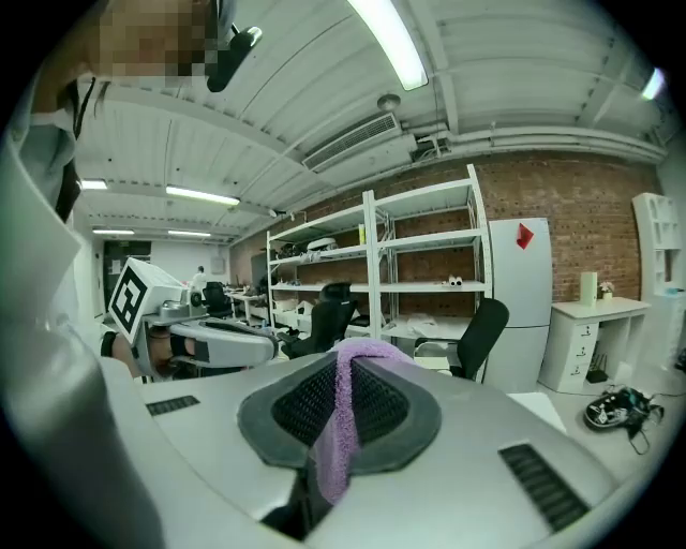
Q: How far does the point at (431, 280) sit from the point at (473, 221), in m?
A: Approximately 0.83 metres.
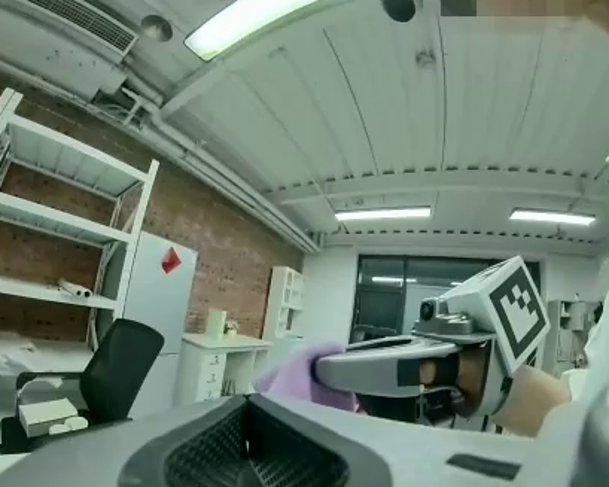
Q: How far does the cloth seen at (283, 373) sit from the point at (307, 160), in m?
A: Approximately 2.81 metres.
